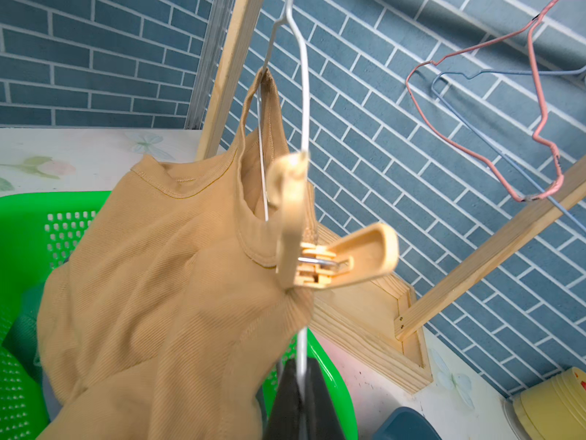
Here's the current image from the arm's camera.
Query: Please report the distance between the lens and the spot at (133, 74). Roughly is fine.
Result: 594 millimetres
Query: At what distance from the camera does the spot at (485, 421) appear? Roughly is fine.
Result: 475 millimetres
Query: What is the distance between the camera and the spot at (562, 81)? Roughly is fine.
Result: 419 millimetres
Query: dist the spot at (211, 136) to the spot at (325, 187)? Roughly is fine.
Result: 324 millimetres
